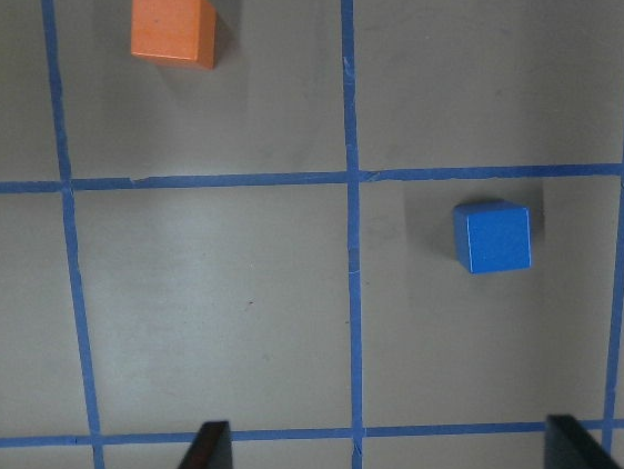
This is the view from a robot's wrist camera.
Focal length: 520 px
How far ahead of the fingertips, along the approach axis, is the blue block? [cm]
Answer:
24.7
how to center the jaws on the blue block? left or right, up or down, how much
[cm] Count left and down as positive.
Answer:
(-10.2, -3.1)
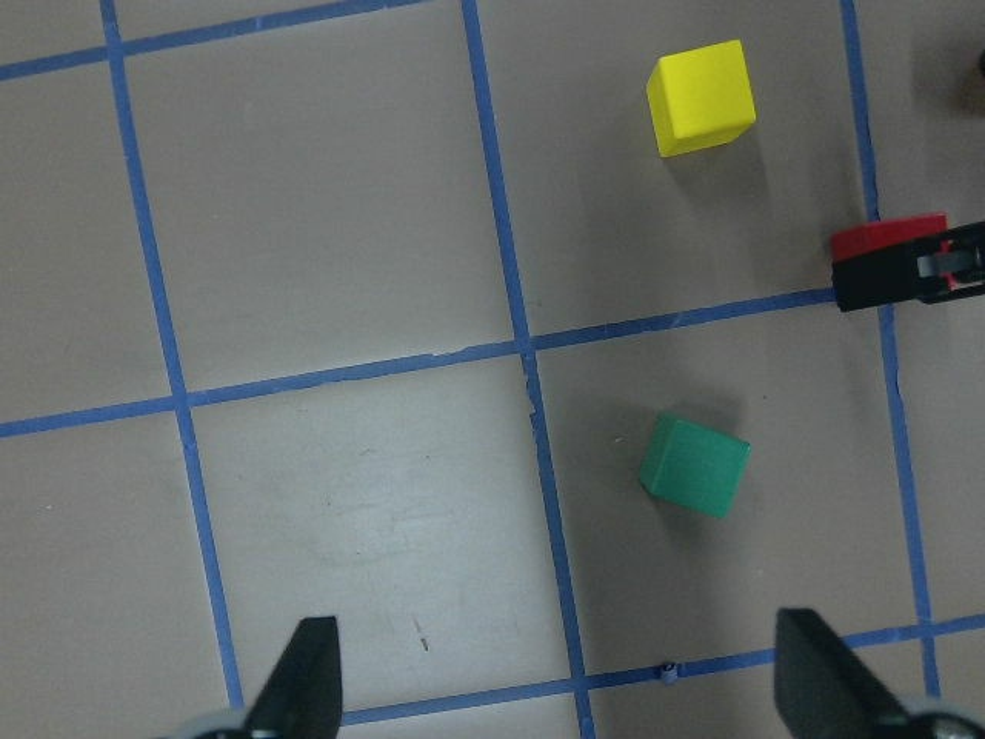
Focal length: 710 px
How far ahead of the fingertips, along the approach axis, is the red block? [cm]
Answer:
28.0
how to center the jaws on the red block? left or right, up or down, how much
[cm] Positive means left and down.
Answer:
(-21.2, -10.9)
